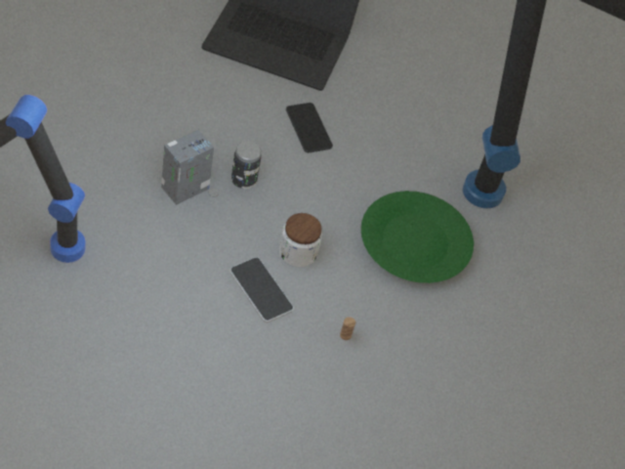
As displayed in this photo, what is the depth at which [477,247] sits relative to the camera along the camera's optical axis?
2.722 metres

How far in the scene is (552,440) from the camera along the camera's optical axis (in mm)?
2439

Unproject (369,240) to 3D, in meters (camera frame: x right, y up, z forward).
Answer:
(0.130, -0.014, 2.666)

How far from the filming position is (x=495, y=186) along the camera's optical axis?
2.765 meters

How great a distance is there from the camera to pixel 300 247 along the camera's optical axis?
2.551 meters

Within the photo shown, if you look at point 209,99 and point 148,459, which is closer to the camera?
point 148,459

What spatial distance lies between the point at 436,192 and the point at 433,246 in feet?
0.549

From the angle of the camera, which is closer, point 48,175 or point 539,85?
point 48,175

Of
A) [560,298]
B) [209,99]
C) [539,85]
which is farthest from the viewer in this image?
[539,85]

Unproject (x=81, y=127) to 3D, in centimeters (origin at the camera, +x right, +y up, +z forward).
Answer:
(-54.7, 25.3, 276.7)

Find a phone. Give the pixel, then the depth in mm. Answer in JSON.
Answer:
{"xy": [309, 127], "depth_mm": 2863}

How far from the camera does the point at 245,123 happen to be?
285.1 centimetres

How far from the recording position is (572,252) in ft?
9.041

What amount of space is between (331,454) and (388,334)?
1.059 feet

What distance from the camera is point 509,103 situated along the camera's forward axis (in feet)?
8.324

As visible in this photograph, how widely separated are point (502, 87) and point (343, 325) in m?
0.617

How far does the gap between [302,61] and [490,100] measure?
498mm

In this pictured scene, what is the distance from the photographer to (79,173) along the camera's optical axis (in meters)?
2.682
